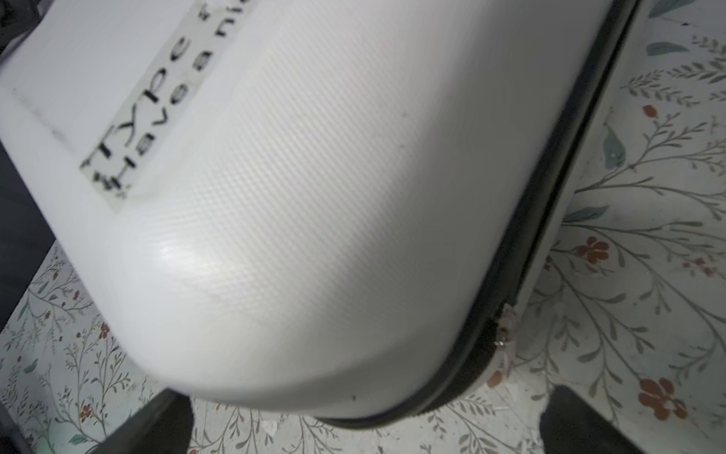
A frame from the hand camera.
The spot at pixel x=364, y=5 is at a depth of 0.082 meters.
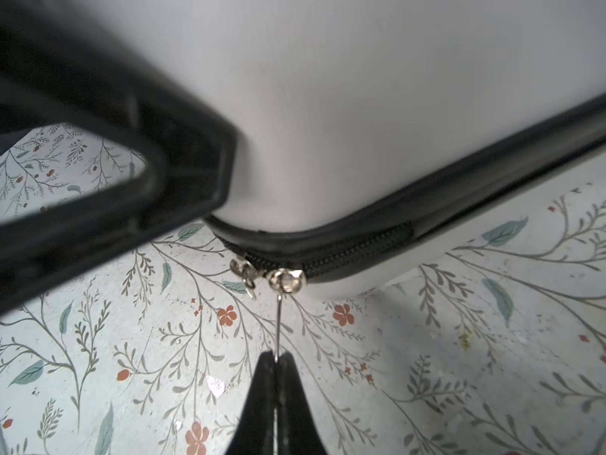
The spot at pixel x=328, y=302 is at a depth of 0.188 meters.
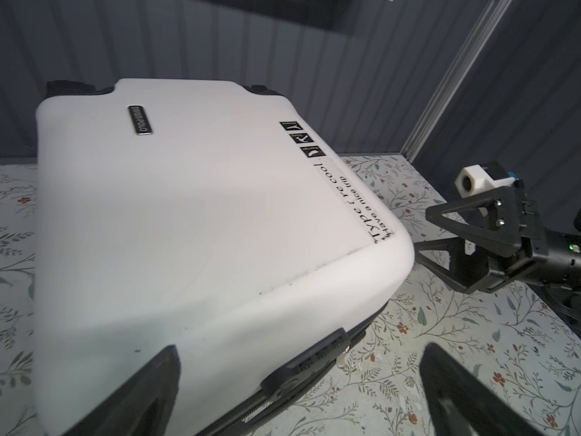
The spot at pixel x=188, y=418 is at a depth of 0.153 meters.
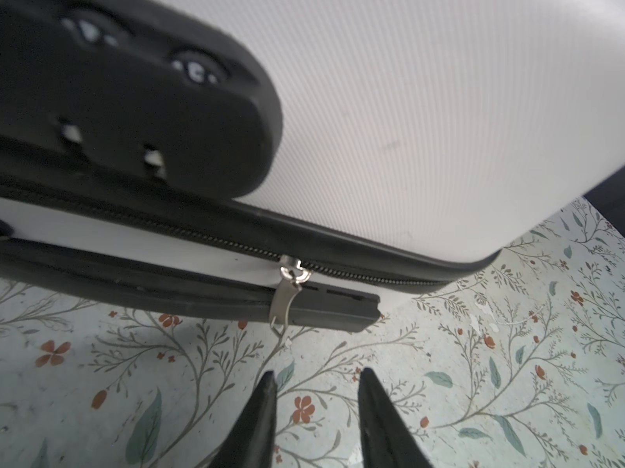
The spot at pixel x=326, y=365 is at a depth of 0.190 meters.
